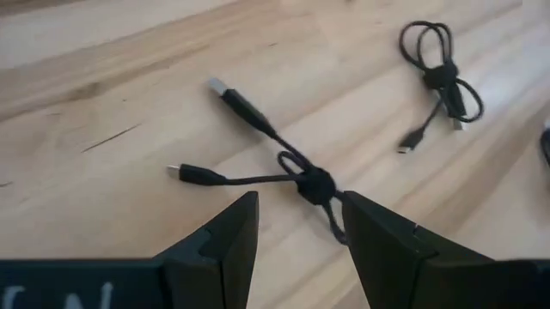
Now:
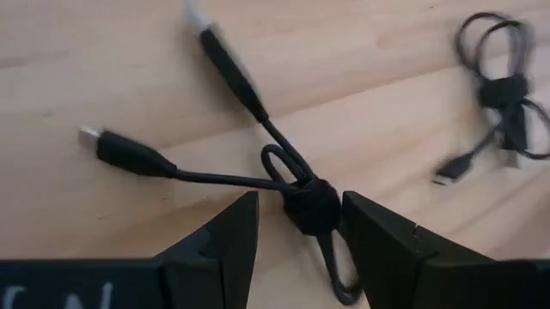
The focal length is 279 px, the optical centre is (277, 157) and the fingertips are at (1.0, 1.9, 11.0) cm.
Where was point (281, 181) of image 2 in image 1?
[293, 173]
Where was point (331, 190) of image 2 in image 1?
[326, 174]
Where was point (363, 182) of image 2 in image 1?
[348, 161]
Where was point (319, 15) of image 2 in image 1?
[294, 52]
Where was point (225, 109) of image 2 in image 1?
[247, 133]
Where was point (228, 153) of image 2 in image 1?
[254, 160]
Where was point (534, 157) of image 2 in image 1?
[468, 121]
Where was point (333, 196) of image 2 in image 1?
[328, 178]
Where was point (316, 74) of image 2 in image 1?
[301, 94]
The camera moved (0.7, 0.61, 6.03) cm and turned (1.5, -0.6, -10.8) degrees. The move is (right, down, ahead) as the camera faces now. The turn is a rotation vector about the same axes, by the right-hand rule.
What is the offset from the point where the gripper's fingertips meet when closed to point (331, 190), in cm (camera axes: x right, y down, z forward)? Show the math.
Match in image 1: (326, 174)
Lens distortion: small
With the camera's turn undone = (326, 174) rotated by (-1.5, 0.6, 10.8) degrees = (324, 191)
Disparity in x = 324 - 331 = -7 px, too small to triangulate
Depth by eye: about 11.5 cm
Right of the camera = (x - centre x) * depth / focal length = (331 - 277) * 11.5 / 279 = 2.2 cm
Down from the camera = (y - centre y) * depth / focal length = (190 - 157) * 11.5 / 279 = 1.4 cm
From the fingertips = (right, down, depth) - fingertips = (2.2, 1.4, 11.5) - (1.0, 1.9, 11.0) = (1.2, -0.5, 0.5) cm
Between the fingers? maybe
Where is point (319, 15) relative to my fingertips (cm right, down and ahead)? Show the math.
Match in image 1: (294, 52)
Lens distortion: small
With the camera's turn undone = (294, 52) rotated by (-1.5, 0.6, 10.8) degrees = (315, 65)
Disparity in y = 65 - 15 = 50 px
Pixels from centre = 65 - 157 = -92 px
Depth = (focal length * move down - pixels from centre * move ahead) / disparity = (279 * 0.61 - (-92) * 6.03) / 50 = (170.19 - (-554.76)) / 50 = 724.95 / 50 = 14.5 cm
Right of the camera = (x - centre x) * depth / focal length = (319 - 277) * 14.5 / 279 = 2.2 cm
Down from the camera = (y - centre y) * depth / focal length = (15 - 157) * 14.5 / 279 = -7.4 cm
From the fingertips = (right, down, depth) - fingertips = (2.2, -7.4, 14.5) - (1.0, 1.9, 11.0) = (1.2, -9.3, 3.5) cm
Between the fingers? no
